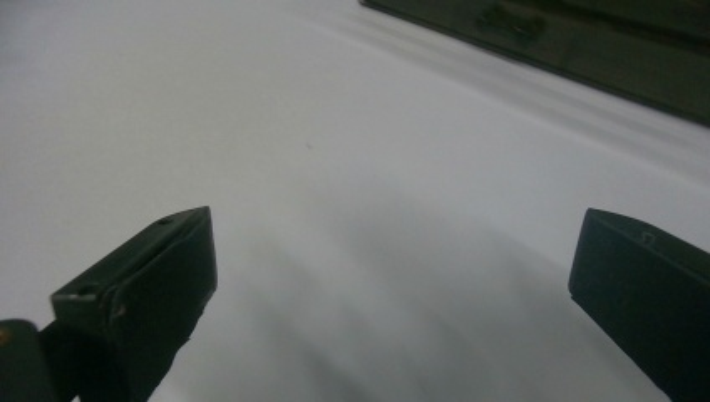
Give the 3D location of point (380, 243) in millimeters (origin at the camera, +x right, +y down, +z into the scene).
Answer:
(11, 18, 149)

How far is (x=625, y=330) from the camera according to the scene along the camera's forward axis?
0.075m

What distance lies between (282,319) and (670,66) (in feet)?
0.683

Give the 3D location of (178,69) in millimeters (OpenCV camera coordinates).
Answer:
(-114, -85, 235)

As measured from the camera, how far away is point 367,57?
0.230 meters

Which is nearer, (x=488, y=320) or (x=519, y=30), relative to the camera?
(x=488, y=320)

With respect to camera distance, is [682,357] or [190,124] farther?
[190,124]

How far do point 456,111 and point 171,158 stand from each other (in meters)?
0.151

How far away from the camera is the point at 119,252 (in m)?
0.067

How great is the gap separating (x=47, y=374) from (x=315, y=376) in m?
0.086

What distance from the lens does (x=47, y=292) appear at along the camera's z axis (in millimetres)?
145

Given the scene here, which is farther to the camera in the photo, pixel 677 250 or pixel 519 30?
pixel 519 30

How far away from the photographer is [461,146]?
17.9cm

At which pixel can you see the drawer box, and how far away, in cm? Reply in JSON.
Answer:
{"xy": [586, 46], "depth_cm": 18.8}

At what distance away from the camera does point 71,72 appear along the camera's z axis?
0.241m

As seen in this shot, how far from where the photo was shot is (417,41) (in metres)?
0.237

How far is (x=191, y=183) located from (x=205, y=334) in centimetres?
7.6

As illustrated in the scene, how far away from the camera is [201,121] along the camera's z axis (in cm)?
20.3
